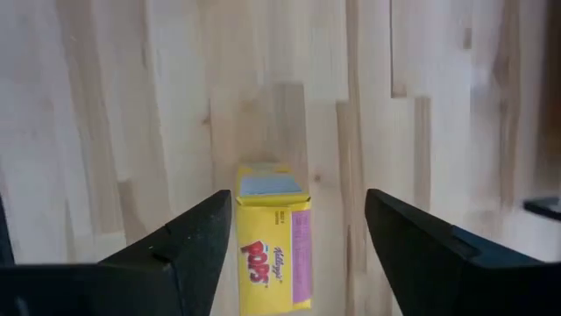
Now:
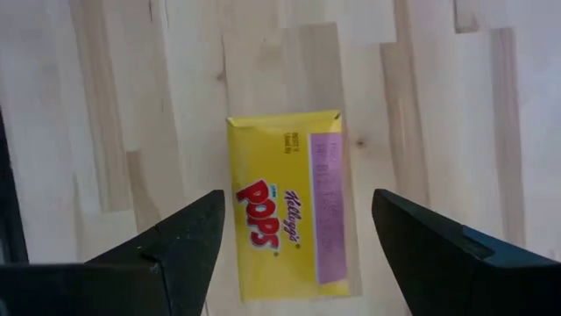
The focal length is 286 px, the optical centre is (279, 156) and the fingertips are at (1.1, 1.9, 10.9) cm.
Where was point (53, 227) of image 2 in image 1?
[44, 247]
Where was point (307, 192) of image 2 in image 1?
[288, 248]
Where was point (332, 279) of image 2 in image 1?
[301, 300]
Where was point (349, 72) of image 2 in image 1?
[311, 123]
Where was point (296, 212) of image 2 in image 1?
[281, 260]
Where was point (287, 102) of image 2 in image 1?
[261, 145]
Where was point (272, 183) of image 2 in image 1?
[266, 243]
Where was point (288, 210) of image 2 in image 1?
[276, 259]
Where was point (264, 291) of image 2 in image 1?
[256, 310]
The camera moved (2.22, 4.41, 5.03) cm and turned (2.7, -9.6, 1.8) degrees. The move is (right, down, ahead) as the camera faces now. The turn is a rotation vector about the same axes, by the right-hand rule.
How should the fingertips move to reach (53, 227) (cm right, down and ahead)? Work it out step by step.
In image 1: (44, 247)
Lens distortion: small
Without the rotation = (44, 247) rotated by (-2.7, 9.6, -1.8) degrees = (115, 257)
Disparity in x = 115 − 53 = 62 px
Pixels from centre = 115 − 279 = -164 px
Depth = (focal length × move right − pixels from centre × move ahead) ÷ disparity = (286 × 2.22 − (-164) × 5.03) ÷ 62 = (634.92 − (-824.92)) ÷ 62 = 1459.84 ÷ 62 = 23.5 cm
Right of the camera ≈ -18.9 cm
Down from the camera ≈ 6.0 cm
From the fingertips = (right, down, depth) − fingertips = (-18.9, 6.0, 23.5) − (1.1, 1.9, 10.9) = (-20.0, 4.1, 12.6) cm
Between the fingers? no
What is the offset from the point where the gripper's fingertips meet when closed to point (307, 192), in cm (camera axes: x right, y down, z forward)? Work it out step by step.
In image 1: (288, 248)
Lens distortion: small
Without the rotation = (288, 248) rotated by (-2.7, 9.6, -1.8) degrees = (340, 264)
Disparity in y = 264 − 192 = 72 px
Pixels from centre = 264 − 156 = 108 px
Depth = (focal length × move down − pixels from centre × move ahead) ÷ disparity = (286 × 4.41 − 108 × 5.03) ÷ 72 = (1261.26 − 543.24) ÷ 72 = 718.02 ÷ 72 = 10.0 cm
Right of the camera = (x − centre x) × depth ÷ focal length = (307 − 279) × 10.0 ÷ 286 = 1.0 cm
Down from the camera = (y − centre y) × depth ÷ focal length = (192 − 156) × 10.0 ÷ 286 = 1.3 cm
From the fingertips = (right, down, depth) − fingertips = (1.0, 1.3, 10.0) − (1.1, 1.9, 10.9) = (-0.1, -0.6, -0.9) cm
Between the fingers? yes
